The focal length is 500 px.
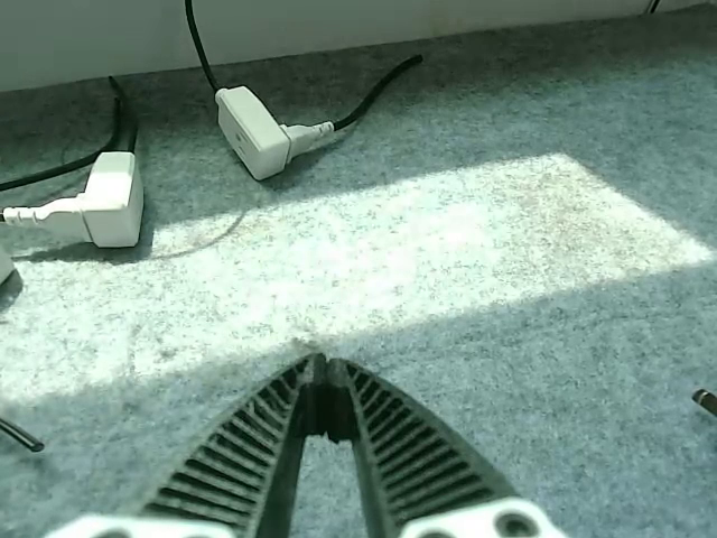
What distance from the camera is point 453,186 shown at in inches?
11.72

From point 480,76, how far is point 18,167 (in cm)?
32.2

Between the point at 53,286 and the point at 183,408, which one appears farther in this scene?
the point at 53,286

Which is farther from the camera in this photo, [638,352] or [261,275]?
[261,275]

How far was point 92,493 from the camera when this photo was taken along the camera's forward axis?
0.18 meters

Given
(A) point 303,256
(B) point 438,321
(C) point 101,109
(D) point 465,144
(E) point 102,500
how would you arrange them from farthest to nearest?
1. (C) point 101,109
2. (D) point 465,144
3. (A) point 303,256
4. (B) point 438,321
5. (E) point 102,500

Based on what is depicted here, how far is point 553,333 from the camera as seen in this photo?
22.9cm

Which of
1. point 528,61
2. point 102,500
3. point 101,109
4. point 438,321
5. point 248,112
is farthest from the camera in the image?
point 528,61

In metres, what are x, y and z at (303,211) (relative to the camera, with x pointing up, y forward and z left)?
(0.033, 0.285, 0.038)

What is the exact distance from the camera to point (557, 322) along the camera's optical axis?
0.763 feet

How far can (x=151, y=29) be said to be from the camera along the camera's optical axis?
0.37 m

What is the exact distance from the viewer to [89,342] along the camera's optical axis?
227mm

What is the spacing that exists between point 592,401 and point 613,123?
0.22 metres

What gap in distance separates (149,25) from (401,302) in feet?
0.96

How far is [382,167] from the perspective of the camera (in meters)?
0.31

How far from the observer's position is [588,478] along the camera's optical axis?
0.19 metres

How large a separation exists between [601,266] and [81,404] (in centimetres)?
24.6

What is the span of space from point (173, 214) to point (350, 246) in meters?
0.10

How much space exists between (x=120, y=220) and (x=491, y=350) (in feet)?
0.62

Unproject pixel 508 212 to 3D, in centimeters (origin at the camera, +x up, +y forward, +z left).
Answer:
(3.2, 28.2, -7.7)

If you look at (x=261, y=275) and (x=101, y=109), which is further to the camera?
(x=101, y=109)

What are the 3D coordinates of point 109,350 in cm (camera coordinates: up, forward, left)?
(-3.5, 22.4, 11.5)

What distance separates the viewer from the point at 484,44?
427mm
